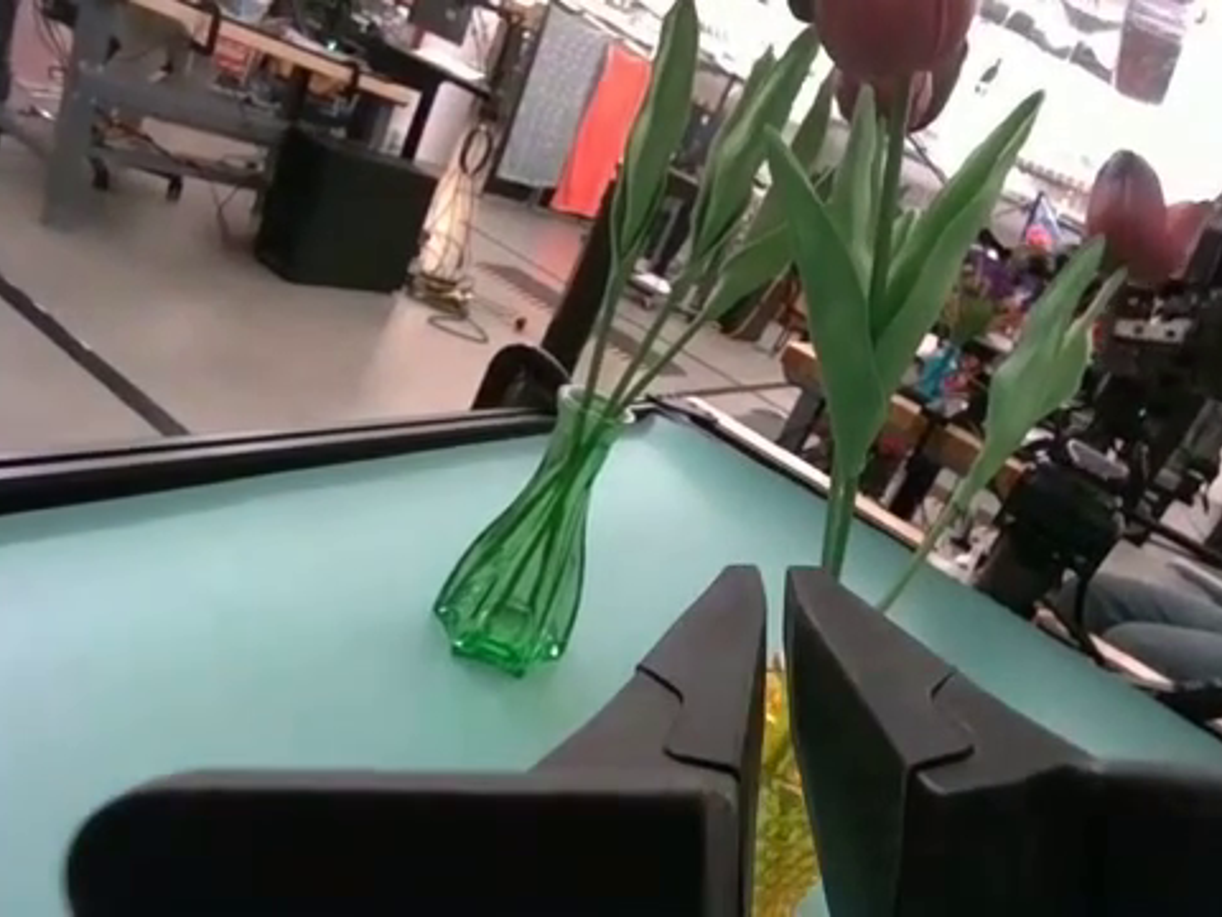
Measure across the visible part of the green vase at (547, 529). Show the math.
Real size ~ 13.0 cm
Edge pixels: (482, 661), (607, 410)
Size in pixels = sqrt((607 - 482)**2 + (661 - 410)**2) = 280 px
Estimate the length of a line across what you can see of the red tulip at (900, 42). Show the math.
Real size ~ 3.4 cm
Edge pixels: (821, 42), (963, 42)
Size in pixels = 963 - 821 = 142 px
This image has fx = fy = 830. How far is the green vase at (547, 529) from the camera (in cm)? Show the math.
Depth = focal length * real size / size in pixels = 830 * 13.0 / 280 = 38.5 cm
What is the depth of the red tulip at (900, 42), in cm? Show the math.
Depth = focal length * real size / size in pixels = 830 * 3.4 / 142 = 19.9 cm
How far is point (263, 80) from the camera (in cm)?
333.0
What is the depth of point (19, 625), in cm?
28.7
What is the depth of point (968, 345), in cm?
205.5
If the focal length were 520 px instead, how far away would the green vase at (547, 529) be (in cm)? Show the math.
Depth = focal length * real size / size in pixels = 520 * 13.0 / 280 = 24.1 cm
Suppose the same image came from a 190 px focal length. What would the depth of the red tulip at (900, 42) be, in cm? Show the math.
Depth = focal length * real size / size in pixels = 190 * 3.4 / 142 = 4.5 cm
